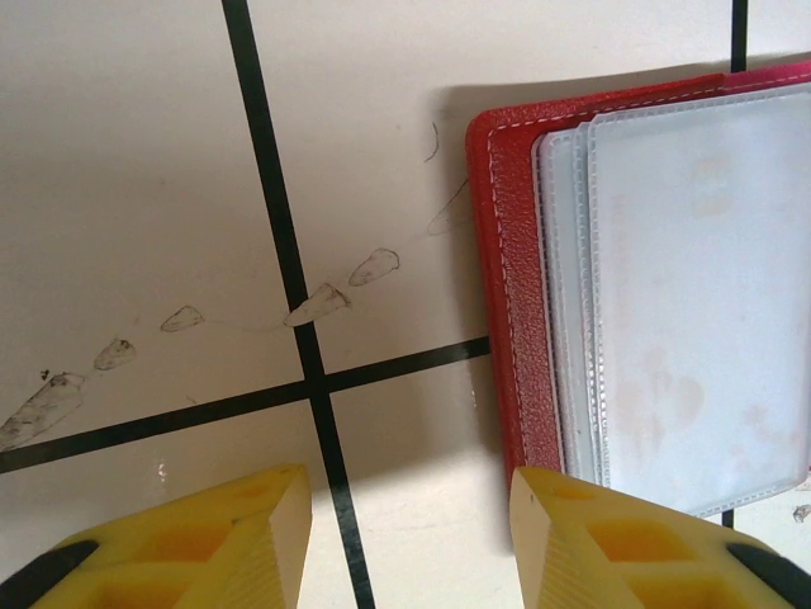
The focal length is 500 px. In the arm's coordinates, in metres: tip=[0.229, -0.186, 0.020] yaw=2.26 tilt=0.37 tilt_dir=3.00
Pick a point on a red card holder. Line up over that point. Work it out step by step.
Red card holder: at (502, 133)
Where the gripper would land: (393, 456)
Error right in the picture ≈ 0.018 m
Error up in the picture ≈ 0.064 m
Picture right, in the arm's axes = (cos(yaw), sin(yaw)) = (cos(2.26), sin(2.26)) = (-0.636, 0.772)
Picture up, in the arm's axes = (-sin(yaw), cos(yaw)) = (-0.772, -0.636)
Move = error right × picture right + error up × picture up = 0.018 × (-0.636, 0.772) + 0.064 × (-0.772, -0.636) = (-0.061, -0.027) m
Goal = tip + move = (0.229, -0.186) + (-0.061, -0.027) = (0.168, -0.213) m
Length of the move = √((-0.061)² + (-0.027)²) = 0.067 m
Lined up before moving (within 0.02 m)? 0.067 ≥ 0.02, so no
